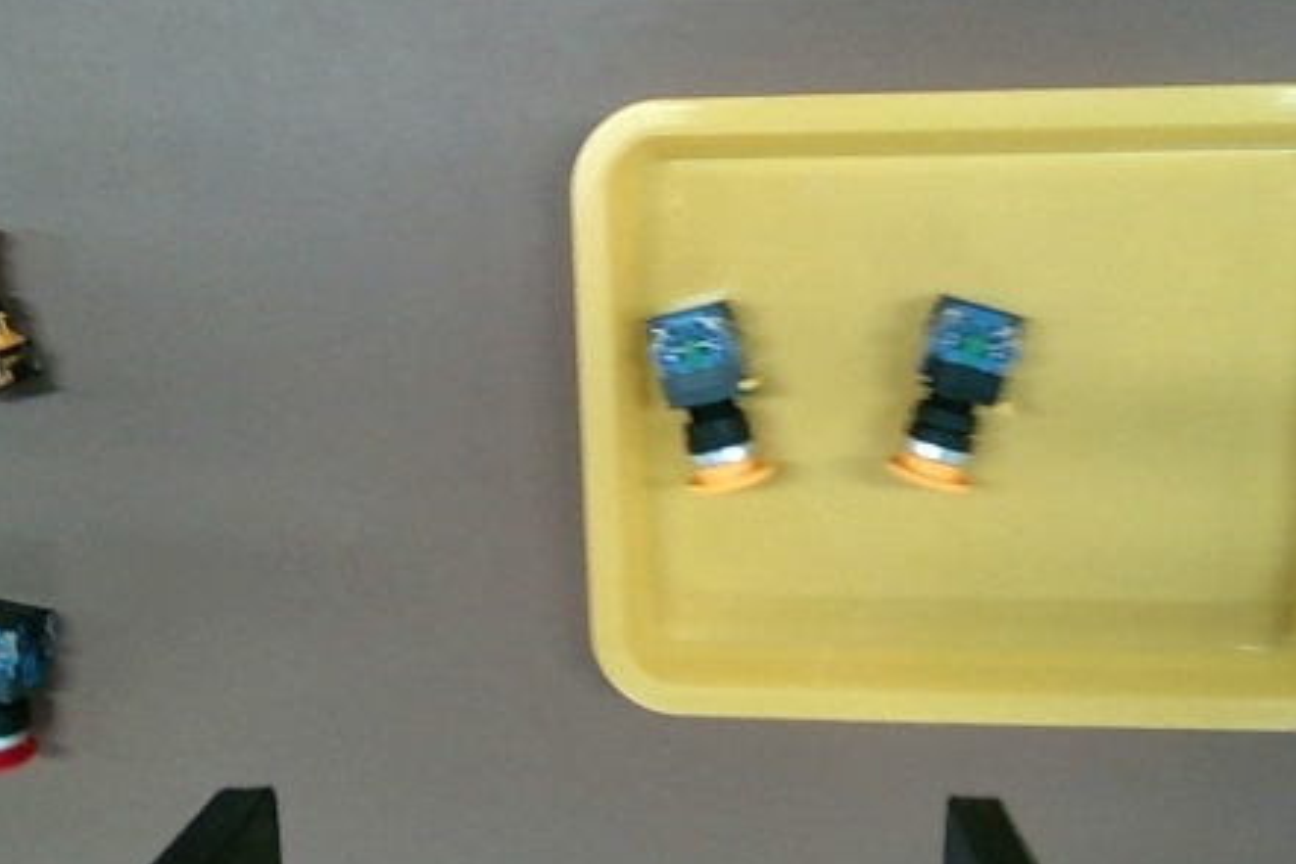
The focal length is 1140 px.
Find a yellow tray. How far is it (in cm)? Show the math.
Location: (1168, 553)
Edge pixels: (1008, 92), (1008, 721)
Span in pixels = 721 - 92 = 629 px
True span ≈ 26.3 cm
Depth = focal length * true span / span in pixels = 1140 * 26.3 / 629 = 47.7 cm
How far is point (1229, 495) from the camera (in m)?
0.49
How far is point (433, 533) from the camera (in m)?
0.53
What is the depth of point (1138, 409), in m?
0.48
